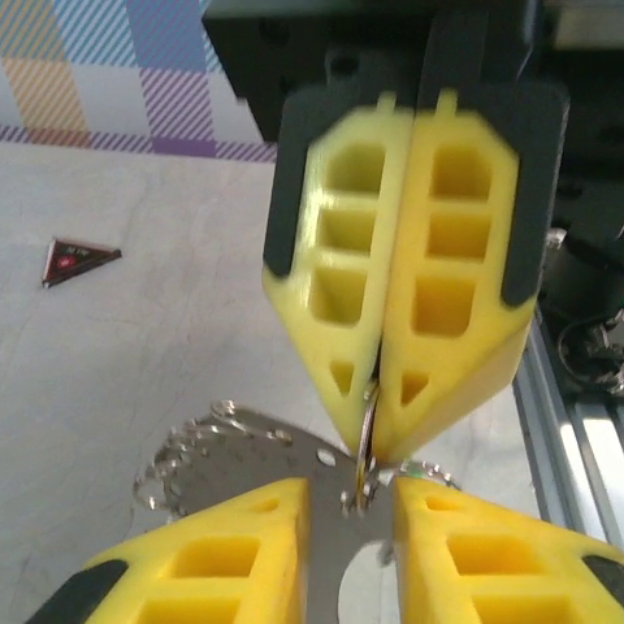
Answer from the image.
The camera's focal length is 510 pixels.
**the depth at the dark red-edged triangle at (73, 259) in cm?**
44.5

**How far does the dark red-edged triangle at (73, 259) sit to either side of the jaws in cm?**
left: 24.0

